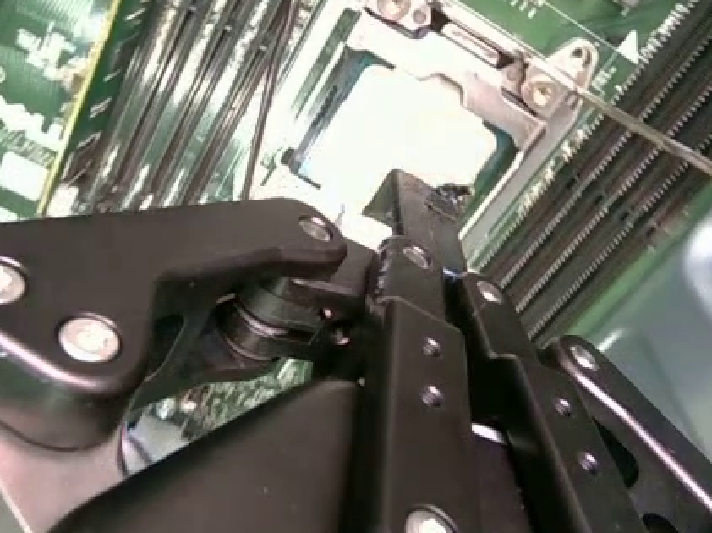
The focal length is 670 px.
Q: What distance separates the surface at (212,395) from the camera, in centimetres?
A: 25.0 centimetres
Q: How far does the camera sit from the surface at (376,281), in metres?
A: 0.113 metres
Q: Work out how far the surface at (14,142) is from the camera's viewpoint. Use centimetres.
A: 20.0 centimetres
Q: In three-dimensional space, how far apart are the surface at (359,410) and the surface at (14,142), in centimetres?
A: 16.5 centimetres
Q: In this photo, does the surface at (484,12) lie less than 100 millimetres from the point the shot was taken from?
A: no
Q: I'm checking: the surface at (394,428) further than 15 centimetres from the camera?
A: no
